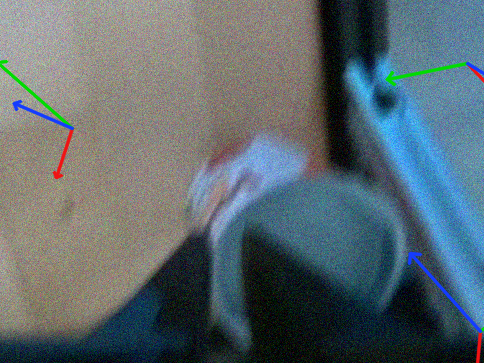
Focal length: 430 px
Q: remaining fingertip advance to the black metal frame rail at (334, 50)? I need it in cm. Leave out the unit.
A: 8.4
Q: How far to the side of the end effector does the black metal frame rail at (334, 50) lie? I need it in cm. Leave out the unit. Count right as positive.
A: +5.2
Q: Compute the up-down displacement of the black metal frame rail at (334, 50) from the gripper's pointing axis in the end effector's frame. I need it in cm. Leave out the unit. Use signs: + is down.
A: -4.3
